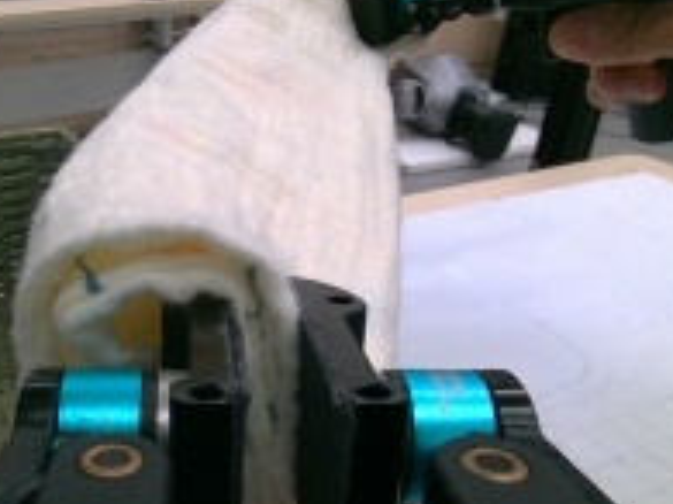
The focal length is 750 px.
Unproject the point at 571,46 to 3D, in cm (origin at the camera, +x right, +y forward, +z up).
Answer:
(8.8, 32.0, 7.9)

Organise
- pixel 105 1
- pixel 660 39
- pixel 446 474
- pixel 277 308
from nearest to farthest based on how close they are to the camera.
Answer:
pixel 446 474 < pixel 277 308 < pixel 660 39 < pixel 105 1

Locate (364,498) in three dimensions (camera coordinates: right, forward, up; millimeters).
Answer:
(3, 79, -26)

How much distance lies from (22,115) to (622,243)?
5.449ft

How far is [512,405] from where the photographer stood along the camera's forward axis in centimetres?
8.5

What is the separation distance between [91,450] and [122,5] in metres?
1.633

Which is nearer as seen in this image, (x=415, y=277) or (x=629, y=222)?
(x=415, y=277)

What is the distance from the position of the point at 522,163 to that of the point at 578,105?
1063mm

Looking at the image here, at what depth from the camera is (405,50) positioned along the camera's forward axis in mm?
317

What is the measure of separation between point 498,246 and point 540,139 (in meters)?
1.128

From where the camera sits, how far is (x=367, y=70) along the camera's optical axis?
28.9cm

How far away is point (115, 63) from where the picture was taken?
6.627 ft

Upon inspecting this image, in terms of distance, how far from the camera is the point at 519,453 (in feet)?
0.246

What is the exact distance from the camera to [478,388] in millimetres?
87

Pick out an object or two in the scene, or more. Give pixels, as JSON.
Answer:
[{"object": "cloth", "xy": [246, 153]}]

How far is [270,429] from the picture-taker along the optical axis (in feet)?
0.315

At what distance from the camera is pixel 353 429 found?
77mm

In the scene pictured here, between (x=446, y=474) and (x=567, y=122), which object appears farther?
(x=567, y=122)
